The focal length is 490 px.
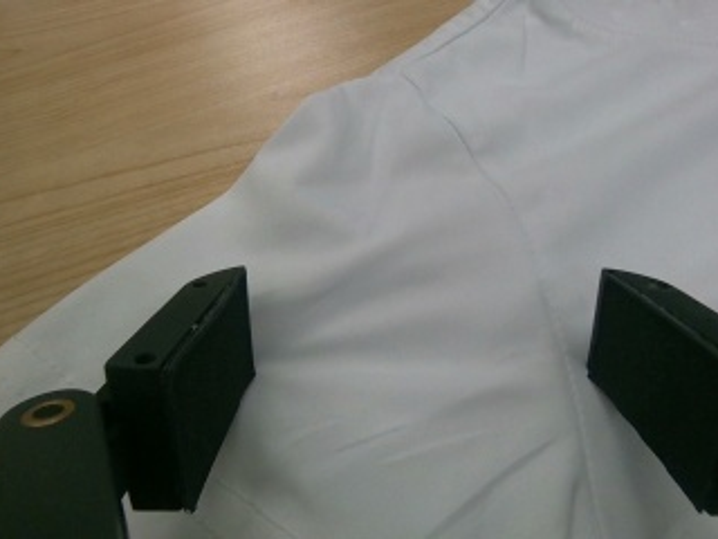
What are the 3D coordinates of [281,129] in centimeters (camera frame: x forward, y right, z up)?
(13.9, -2.2, 4.0)

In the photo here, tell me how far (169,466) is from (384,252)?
6.8cm

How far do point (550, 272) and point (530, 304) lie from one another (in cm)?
1.0

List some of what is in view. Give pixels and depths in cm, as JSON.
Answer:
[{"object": "sleeve cloth", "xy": [373, 225], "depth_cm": 12.1}]

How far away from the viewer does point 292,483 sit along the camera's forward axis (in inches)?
3.64

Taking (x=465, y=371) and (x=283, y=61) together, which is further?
(x=283, y=61)

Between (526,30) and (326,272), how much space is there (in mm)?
111

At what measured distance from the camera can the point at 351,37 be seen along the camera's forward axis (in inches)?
6.26

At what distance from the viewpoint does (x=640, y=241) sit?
0.116 m

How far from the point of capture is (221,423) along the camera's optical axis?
0.260 ft

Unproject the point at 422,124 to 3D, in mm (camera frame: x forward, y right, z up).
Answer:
(138, 18, 41)

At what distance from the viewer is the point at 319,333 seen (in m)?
0.107

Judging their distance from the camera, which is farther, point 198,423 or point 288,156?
point 288,156

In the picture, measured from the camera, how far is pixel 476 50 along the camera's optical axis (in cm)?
15.4

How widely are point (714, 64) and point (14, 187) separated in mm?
208

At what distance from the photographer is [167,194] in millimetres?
129

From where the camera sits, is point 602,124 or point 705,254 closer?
point 705,254

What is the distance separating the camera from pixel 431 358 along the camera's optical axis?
4.08 inches
